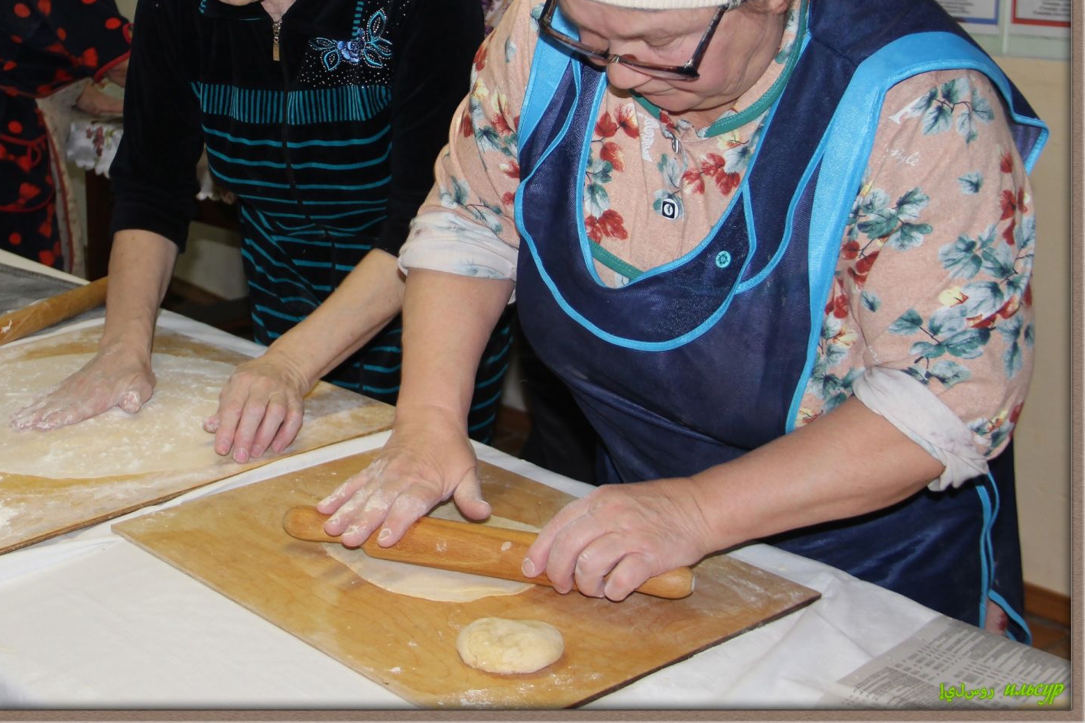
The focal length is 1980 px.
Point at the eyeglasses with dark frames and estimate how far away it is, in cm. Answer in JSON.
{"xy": [623, 59], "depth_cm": 169.7}
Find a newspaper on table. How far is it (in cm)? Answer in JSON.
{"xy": [953, 675], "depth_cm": 159.6}
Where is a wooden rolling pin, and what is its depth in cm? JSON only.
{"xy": [467, 552], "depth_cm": 171.5}
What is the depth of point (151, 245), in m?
2.357
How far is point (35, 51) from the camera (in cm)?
345.0
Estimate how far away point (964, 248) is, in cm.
163.1
